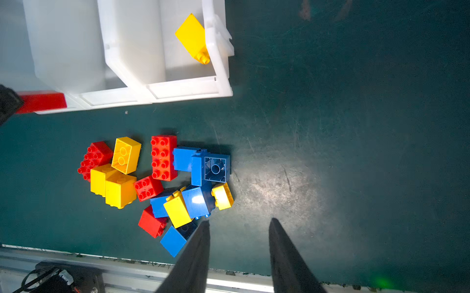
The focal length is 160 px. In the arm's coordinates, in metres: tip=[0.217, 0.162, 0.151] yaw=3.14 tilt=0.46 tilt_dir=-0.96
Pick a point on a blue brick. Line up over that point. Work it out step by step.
Blue brick: at (183, 153)
Spot straight below the gripper: (261, 164)
Gap right in the picture ≈ -0.114 m
Gap up in the picture ≈ 0.013 m
Picture right, in the arm's axes = (cos(yaw), sin(yaw)) = (cos(3.14), sin(3.14)) = (-1.000, 0.002)
Picture up, in the arm's axes = (-sin(yaw), cos(yaw)) = (-0.002, -1.000)
Move = gap right × picture right + gap up × picture up = -0.114 × (-1.000, 0.002) + 0.013 × (-0.002, -1.000) = (0.114, -0.013) m
New position = tip + move = (0.217, 0.162) + (0.114, -0.013) = (0.331, 0.149) m
Length of the move = √(0.114² + (-0.013)²) = 0.115 m
Already lined up (within 0.02 m)? 0.115 ≥ 0.02, so no
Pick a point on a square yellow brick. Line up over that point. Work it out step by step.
Square yellow brick: at (121, 194)
Spot straight below the gripper: (261, 164)
Gap right in the picture ≈ -0.223 m
Gap up in the picture ≈ -0.054 m
Picture right, in the arm's axes = (cos(yaw), sin(yaw)) = (cos(3.14), sin(3.14)) = (-1.000, 0.002)
Picture up, in the arm's axes = (-sin(yaw), cos(yaw)) = (-0.002, -1.000)
Move = gap right × picture right + gap up × picture up = -0.223 × (-1.000, 0.002) + (-0.054) × (-0.002, -1.000) = (0.223, 0.054) m
New position = tip + move = (0.217, 0.162) + (0.223, 0.054) = (0.440, 0.216) m
Length of the move = √(0.223² + 0.054²) = 0.229 m
Already lined up (within 0.02 m)? 0.229 ≥ 0.02, so no
